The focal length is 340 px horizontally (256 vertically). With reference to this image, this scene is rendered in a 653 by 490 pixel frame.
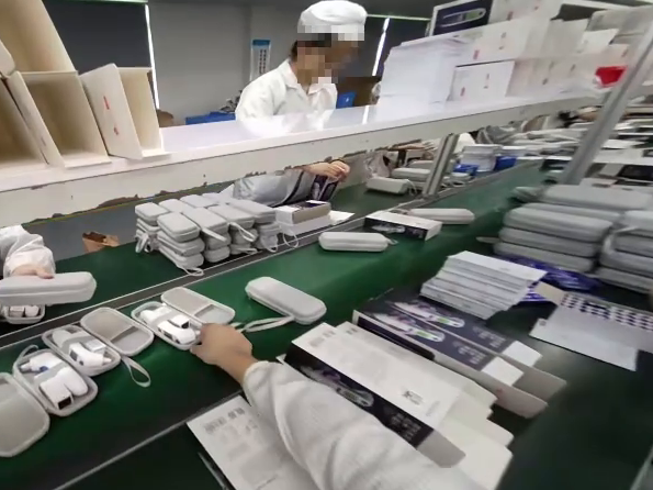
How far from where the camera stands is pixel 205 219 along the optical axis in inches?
35.52

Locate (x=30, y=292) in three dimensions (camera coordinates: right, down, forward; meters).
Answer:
(-0.476, 0.117, 0.448)

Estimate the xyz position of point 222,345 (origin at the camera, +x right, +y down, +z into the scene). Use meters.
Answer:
(-0.160, 0.221, 0.560)

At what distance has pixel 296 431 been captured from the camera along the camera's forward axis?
0.398m

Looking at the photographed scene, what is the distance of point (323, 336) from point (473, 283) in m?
0.413

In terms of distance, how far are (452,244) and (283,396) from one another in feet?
3.504

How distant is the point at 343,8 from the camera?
1045 mm

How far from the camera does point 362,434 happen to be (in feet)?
1.225

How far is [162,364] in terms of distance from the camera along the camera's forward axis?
1.979 ft

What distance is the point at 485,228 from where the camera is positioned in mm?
1370

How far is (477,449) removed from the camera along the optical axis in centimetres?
51.4

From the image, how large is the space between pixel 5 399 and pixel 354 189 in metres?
1.824

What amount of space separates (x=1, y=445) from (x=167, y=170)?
1.825 ft

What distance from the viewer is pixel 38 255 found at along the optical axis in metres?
0.578

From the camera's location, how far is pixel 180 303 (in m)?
0.727

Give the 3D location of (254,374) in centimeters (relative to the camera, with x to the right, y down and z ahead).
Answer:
(-9.1, 22.6, 46.7)
